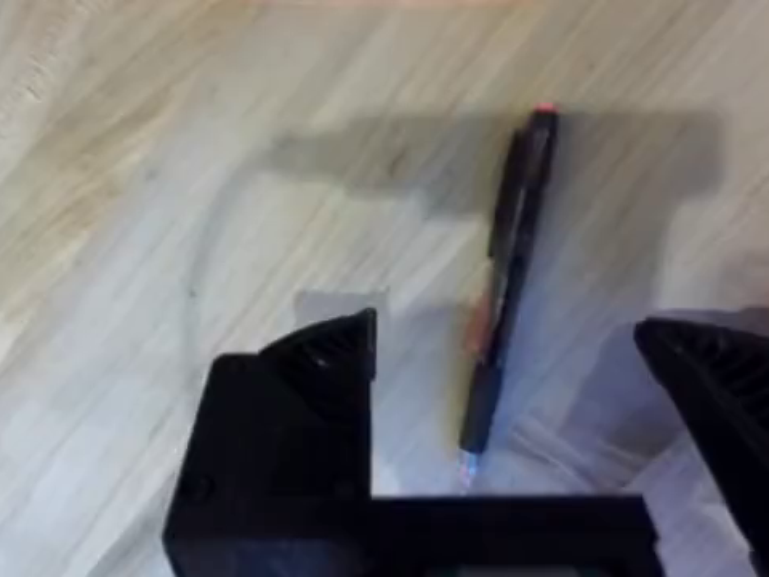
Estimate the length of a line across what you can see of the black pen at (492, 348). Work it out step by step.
Actual size ≈ 14.5 cm
Edge pixels: (466, 484), (539, 107)
Size in the image = √((539 - 466)² + (484 - 107)²) = 384 px
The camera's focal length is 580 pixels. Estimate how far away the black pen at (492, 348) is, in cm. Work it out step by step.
Distance = focal length × actual size / size in the image = 580 × 14.5 / 384 = 21.9 cm
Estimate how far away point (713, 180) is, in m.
0.206
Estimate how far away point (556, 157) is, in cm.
21.4
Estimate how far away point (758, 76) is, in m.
0.201
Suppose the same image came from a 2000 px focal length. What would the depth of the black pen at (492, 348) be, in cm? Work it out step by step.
Distance = focal length × actual size / size in the image = 2000 × 14.5 / 384 = 75.5 cm
